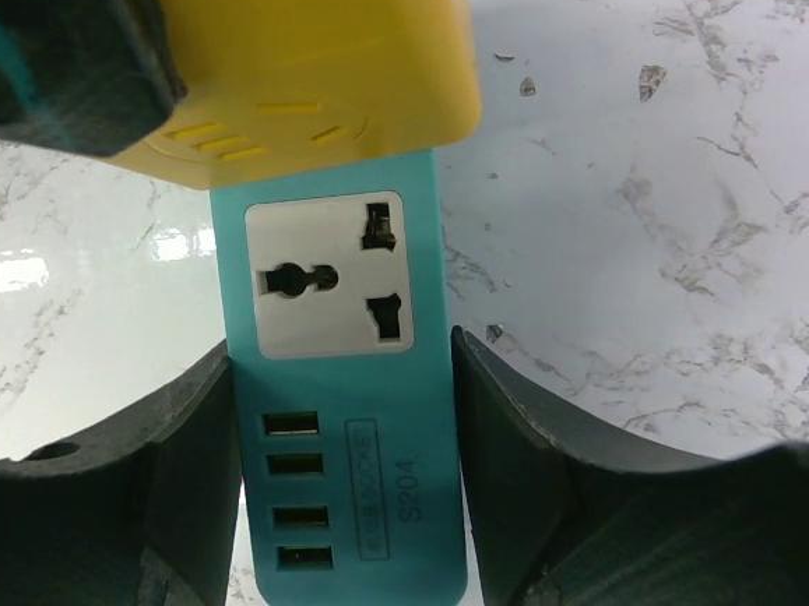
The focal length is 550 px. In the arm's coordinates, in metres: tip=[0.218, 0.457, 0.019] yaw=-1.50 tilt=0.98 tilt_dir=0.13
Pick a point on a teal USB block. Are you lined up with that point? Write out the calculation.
Teal USB block: pixel (331, 278)
Going straight down, the gripper lands at: (352, 348)
Gap right in the picture ≈ -0.001 m
Gap up in the picture ≈ 0.016 m
Picture right, in the arm's axes = (cos(yaw), sin(yaw)) = (cos(-1.50), sin(-1.50)) = (0.071, -0.997)
Picture up, in the arm's axes = (-sin(yaw), cos(yaw)) = (0.997, 0.071)
Move = gap right × picture right + gap up × picture up = -0.001 × (0.071, -0.997) + 0.016 × (0.997, 0.071) = (0.016, 0.002) m
Goal = tip + move = (0.218, 0.457) + (0.016, 0.002) = (0.234, 0.459) m
Distance to move = √(0.016² + 0.002²) = 0.016 m
Lined up (within 0.02 m)? 0.016 < 0.02, so yes
